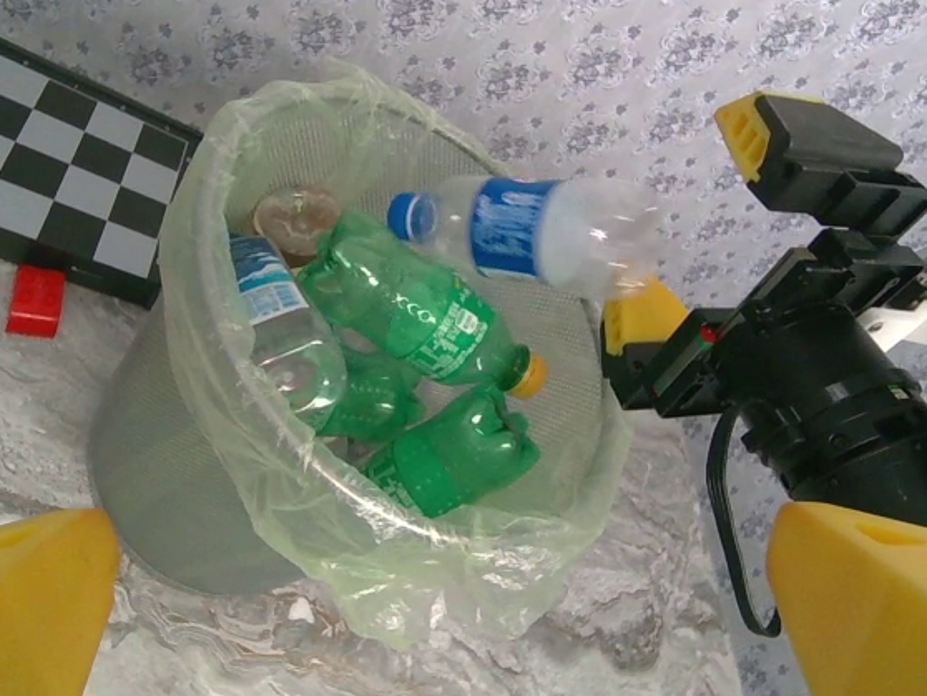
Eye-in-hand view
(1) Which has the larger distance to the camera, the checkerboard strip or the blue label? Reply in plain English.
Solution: Of the pair the checkerboard strip and the blue label, the one farther out is the checkerboard strip.
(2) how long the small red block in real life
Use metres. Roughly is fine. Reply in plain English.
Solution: The physical length of the small red block comes to roughly 0.05 m.
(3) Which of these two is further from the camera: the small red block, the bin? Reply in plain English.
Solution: Measured from the camera, the farther of the small red block and the bin is the small red block.
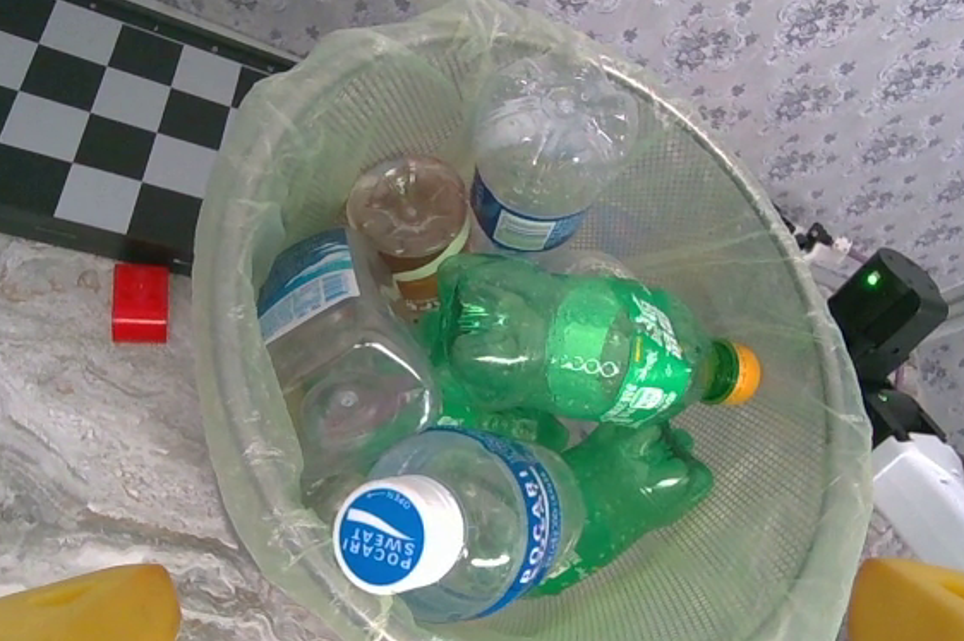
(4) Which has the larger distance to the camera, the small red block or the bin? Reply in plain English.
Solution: Of the pair the small red block and the bin, the one farther out is the small red block.
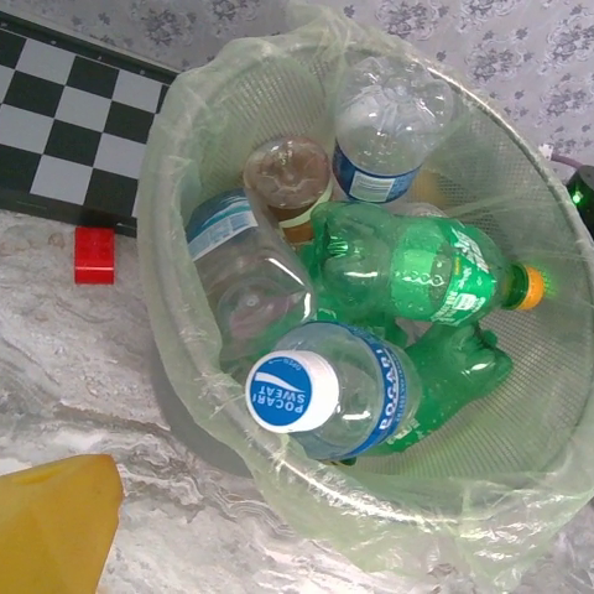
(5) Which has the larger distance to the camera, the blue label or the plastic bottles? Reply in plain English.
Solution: Of the pair the blue label and the plastic bottles, the one farther out is the blue label.
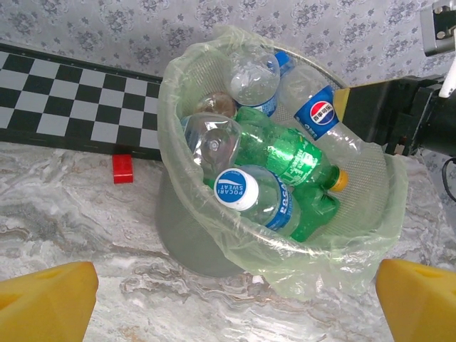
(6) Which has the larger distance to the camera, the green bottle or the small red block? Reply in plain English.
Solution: Of the pair the green bottle and the small red block, the one farther out is the small red block.
